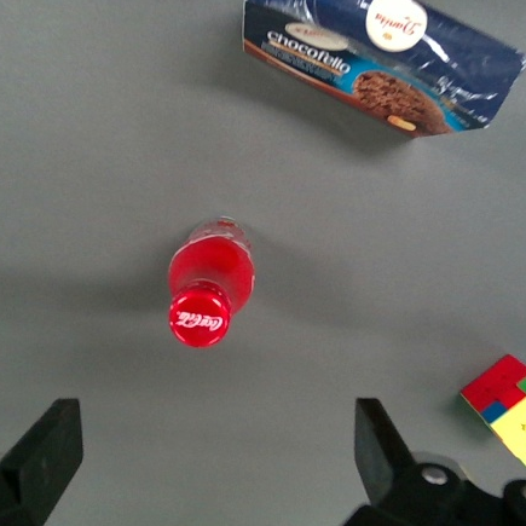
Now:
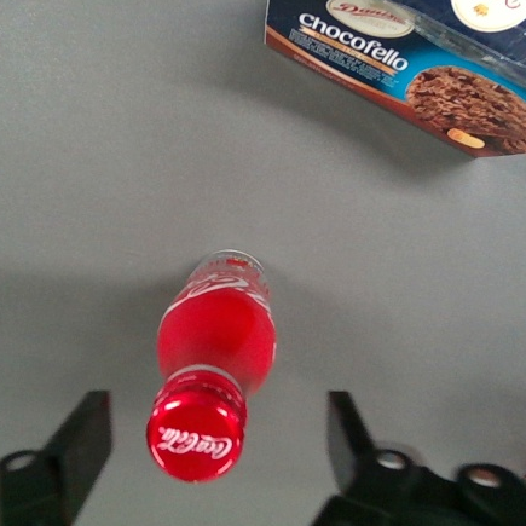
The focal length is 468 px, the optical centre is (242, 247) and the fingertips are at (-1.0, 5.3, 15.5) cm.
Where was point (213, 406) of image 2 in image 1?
[209, 298]
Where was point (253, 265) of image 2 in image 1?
[238, 226]
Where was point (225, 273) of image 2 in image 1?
[216, 229]
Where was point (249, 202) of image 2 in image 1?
[234, 177]
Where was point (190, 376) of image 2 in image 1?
[195, 283]
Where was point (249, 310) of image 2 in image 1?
[234, 251]
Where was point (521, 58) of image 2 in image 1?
[418, 68]
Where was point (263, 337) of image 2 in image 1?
[244, 269]
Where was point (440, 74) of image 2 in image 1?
[373, 76]
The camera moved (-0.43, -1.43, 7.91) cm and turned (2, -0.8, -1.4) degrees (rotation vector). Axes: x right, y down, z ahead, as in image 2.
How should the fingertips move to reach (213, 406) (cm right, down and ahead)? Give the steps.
Match in image 1: (209, 298)
Lens distortion: small
Corrected for the turn = (209, 298) rotated by (-2, 0.8, 1.4) degrees = (214, 314)
Parallax in y = 314 − 406 = -92 px
Pixels from centre = 314 − 247 = 67 px
Depth = (focal length × move down − pixels from centre × move ahead) / parallax = (468 × (-1.43) − 67 × 7.91) / (-92) = (-669.24 − 529.97) / (-92) = -1199.21 / (-92) = 13.0 cm
Right of the camera = (x − centre x) × depth / focal length = (213 − 242) × 13.0 / 468 = -0.8 cm
Down from the camera = (y − centre y) × depth / focal length = (406 − 247) × 13.0 / 468 = 4.4 cm
Offset = (right, down, depth) − fingertips = (-0.8, 4.4, 13.0) − (-1.0, 5.3, 15.5) = (0.2, -0.9, -2.5) cm
Between the fingers? maybe
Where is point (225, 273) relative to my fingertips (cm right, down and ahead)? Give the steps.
Match in image 1: (216, 229)
Lens distortion: small
Corrected for the turn = (216, 229) rotated by (-2, 0.8, 1.4) degrees = (223, 245)
Parallax in y = 245 − 273 = -28 px
Pixels from centre = 245 − 247 = -2 px
Depth = (focal length × move down − pixels from centre × move ahead) / parallax = (468 × (-1.43) − (-2) × 7.91) / (-28) = (-669.24 − (-15.82)) / (-28) = -653.42 / (-28) = 23.3 cm
Right of the camera = (x − centre x) × depth / focal length = (225 − 242) × 23.3 / 468 = -0.8 cm
Down from the camera = (y − centre y) × depth / focal length = (273 − 247) × 23.3 / 468 = 1.3 cm
Offset = (right, down, depth) − fingertips = (-0.8, 1.3, 23.3) − (-1.0, 5.3, 15.5) = (0.2, -4.0, 7.8) cm
Between the fingers? no
